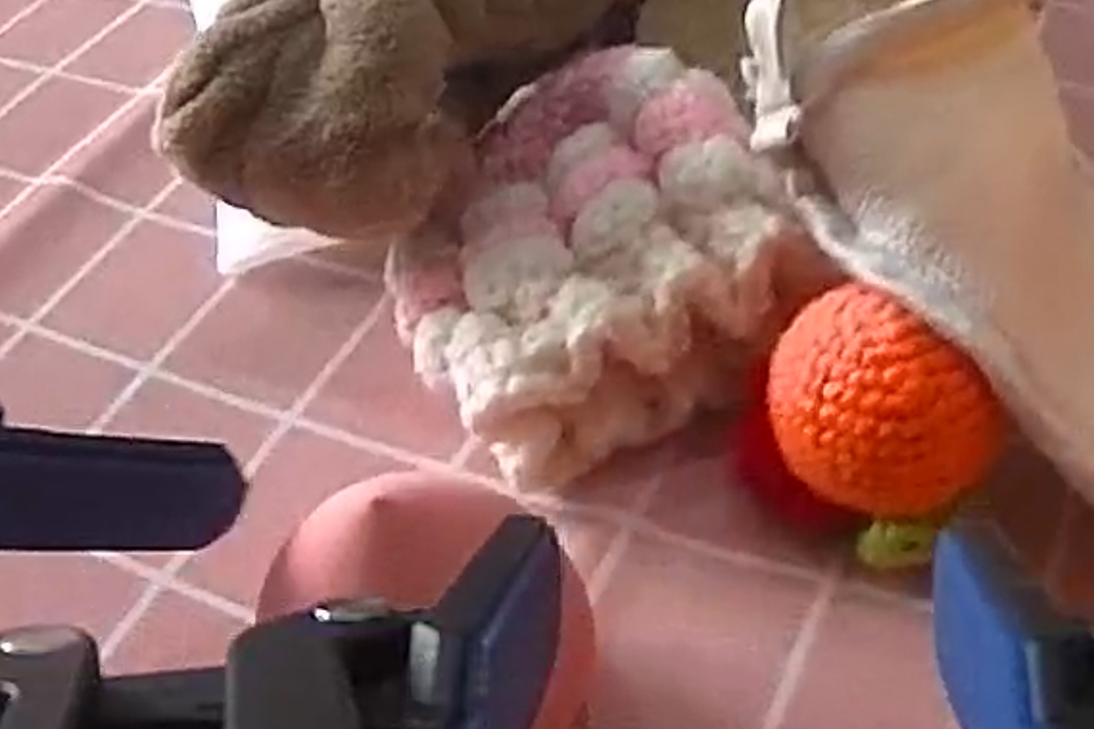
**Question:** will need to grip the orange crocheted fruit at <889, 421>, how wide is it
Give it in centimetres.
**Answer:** 4.1 centimetres

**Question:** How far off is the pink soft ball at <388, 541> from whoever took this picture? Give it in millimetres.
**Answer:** 194 millimetres

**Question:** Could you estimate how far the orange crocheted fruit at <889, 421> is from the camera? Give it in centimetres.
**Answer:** 23.0 centimetres

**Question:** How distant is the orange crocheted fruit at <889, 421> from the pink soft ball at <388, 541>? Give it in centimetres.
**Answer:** 8.2 centimetres

